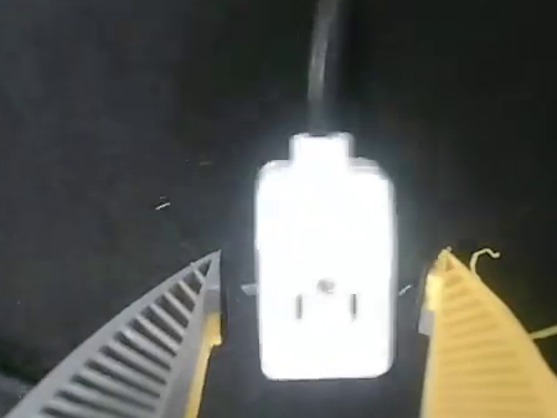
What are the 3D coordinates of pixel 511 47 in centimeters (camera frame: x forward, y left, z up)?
(12.7, -5.3, 3.6)

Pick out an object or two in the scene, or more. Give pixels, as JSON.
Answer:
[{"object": "white outlet socket", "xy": [324, 273]}]

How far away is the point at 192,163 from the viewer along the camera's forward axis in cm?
13.6

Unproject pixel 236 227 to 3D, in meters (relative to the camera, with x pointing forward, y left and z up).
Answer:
(0.141, 0.011, -0.005)

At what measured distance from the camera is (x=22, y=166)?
0.137m

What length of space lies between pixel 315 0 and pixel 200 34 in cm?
2.7

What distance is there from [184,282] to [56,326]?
0.180 feet

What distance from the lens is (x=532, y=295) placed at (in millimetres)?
147

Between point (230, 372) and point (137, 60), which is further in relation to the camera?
point (230, 372)

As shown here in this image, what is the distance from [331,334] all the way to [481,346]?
0.092 feet

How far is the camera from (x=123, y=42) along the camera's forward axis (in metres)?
0.127

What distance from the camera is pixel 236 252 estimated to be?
144 millimetres

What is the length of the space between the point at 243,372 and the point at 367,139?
72mm

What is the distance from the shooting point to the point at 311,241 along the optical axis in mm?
108

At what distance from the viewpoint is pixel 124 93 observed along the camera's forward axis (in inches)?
5.15

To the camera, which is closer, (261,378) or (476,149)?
(476,149)

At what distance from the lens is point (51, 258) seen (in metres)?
0.145

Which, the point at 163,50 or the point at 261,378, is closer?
the point at 163,50
